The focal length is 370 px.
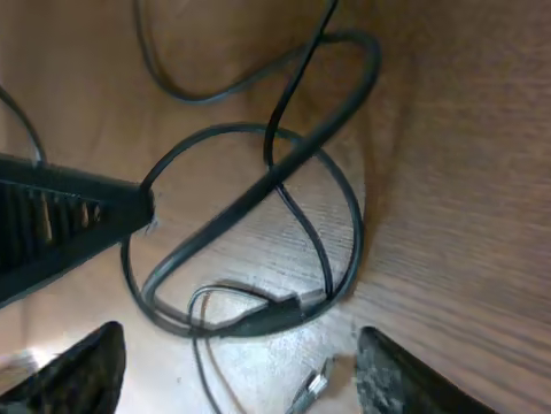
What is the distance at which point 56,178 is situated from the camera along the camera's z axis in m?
0.139

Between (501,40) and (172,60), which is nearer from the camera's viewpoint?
(501,40)

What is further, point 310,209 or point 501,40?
point 310,209

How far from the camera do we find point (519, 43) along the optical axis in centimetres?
11.7

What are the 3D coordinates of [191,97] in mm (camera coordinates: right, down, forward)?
(-53, -69, 231)

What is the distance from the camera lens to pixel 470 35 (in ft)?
0.411

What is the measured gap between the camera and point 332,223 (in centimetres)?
17.0

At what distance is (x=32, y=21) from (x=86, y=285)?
0.339 m

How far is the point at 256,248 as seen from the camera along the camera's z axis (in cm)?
20.6

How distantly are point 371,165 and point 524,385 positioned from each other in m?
0.090

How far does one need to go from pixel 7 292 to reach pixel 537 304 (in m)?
0.181

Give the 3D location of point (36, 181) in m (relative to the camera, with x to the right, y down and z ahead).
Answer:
(-0.093, -0.010, 0.136)

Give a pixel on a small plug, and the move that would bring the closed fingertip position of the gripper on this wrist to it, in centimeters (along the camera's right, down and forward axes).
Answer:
(313, 383), offset (2.7, 5.4, 9.3)

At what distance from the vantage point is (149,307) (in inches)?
11.87

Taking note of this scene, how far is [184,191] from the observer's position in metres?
0.248

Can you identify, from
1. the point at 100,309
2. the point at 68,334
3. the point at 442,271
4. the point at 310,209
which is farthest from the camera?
the point at 68,334

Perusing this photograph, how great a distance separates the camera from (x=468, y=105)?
0.128 metres

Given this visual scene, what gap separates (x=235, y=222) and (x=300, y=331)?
0.069 metres
